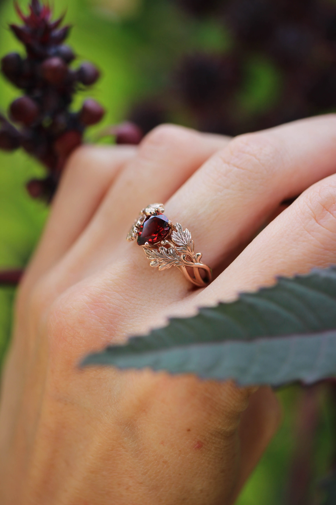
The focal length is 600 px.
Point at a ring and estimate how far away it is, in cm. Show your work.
Location: (169, 245)
Edges: (138, 216), (208, 283)
Size in the image = sqrt((208 - 138)^2 + (283 - 216)^2) = 97 px
Actual size ≈ 1.9 cm
Depth = focal length * actual size / size in the image = 600 * 1.9 / 97 = 11.8 cm
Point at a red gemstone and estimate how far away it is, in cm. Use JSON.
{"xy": [153, 230], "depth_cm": 11.7}
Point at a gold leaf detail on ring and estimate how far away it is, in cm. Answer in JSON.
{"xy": [163, 257], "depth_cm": 11.7}
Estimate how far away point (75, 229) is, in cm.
14.9
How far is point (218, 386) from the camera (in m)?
0.103
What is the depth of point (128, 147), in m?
0.154
